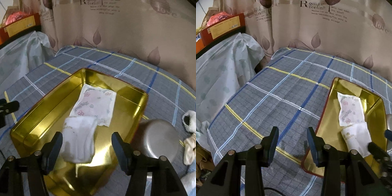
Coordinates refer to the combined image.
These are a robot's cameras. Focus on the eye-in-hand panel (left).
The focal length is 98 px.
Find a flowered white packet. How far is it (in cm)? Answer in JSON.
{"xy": [95, 105], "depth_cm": 20.3}
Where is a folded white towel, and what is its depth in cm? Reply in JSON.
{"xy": [79, 140], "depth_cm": 14.5}
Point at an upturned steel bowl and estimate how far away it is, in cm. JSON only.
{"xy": [161, 137], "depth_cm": 12.3}
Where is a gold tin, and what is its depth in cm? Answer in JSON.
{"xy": [49, 112], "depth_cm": 21.3}
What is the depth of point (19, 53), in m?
0.539
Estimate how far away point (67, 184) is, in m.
0.128
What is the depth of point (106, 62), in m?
0.334
